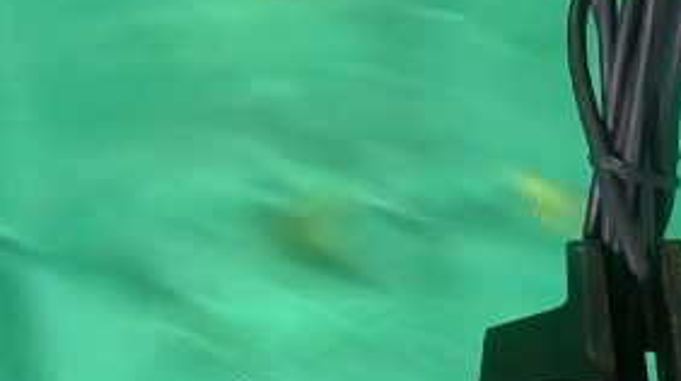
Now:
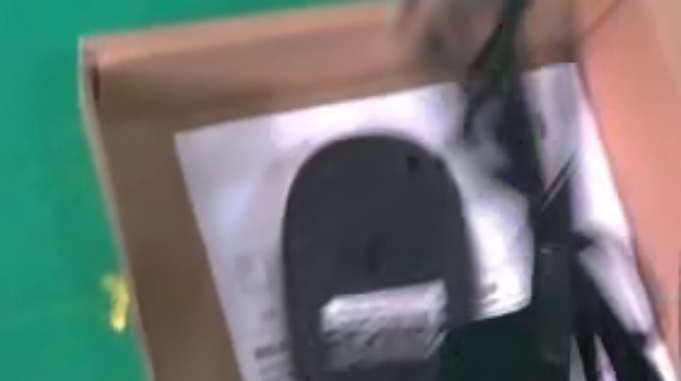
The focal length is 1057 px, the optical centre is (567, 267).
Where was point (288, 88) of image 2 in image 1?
out of view
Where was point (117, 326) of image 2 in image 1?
out of view
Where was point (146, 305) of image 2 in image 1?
out of view
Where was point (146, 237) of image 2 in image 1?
out of view
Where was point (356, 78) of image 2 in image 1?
out of view
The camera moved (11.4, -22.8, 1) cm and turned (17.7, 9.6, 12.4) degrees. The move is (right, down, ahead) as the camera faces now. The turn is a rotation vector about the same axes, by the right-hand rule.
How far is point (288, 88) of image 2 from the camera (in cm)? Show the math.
In image 1: out of view, so can't triangulate
Estimated depth ≈ 34.0 cm
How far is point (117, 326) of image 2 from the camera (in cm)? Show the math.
In image 1: out of view, so can't triangulate
Estimated depth ≈ 31.6 cm
